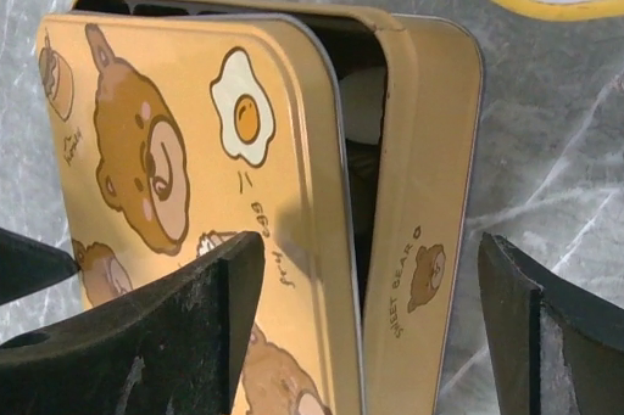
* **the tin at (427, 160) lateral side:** Right
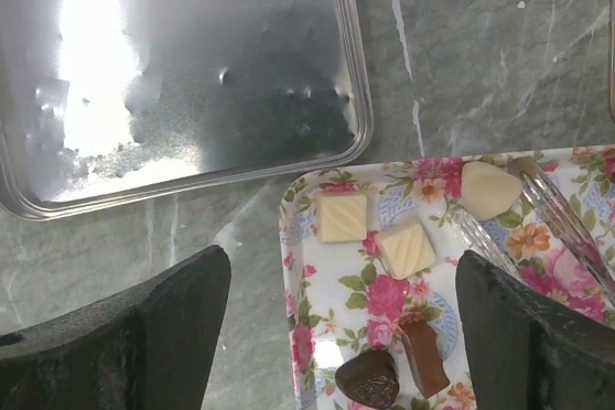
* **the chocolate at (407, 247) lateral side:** Right
